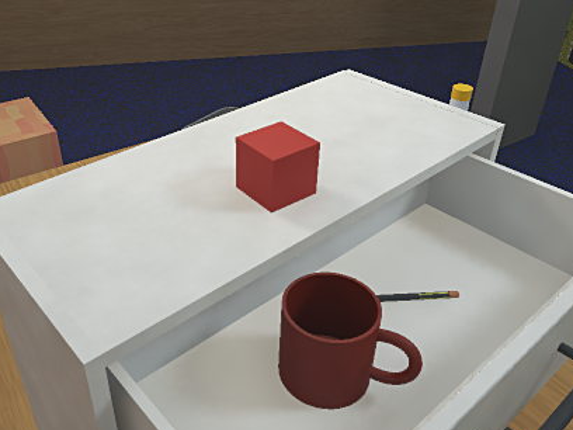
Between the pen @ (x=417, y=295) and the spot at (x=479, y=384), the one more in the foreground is the spot at (x=479, y=384).
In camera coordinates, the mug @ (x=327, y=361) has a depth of 44 centimeters.
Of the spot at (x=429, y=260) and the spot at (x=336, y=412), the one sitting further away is the spot at (x=429, y=260).
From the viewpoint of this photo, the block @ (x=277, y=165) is 47 centimeters away.
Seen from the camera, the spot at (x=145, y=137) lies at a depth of 283 centimeters.
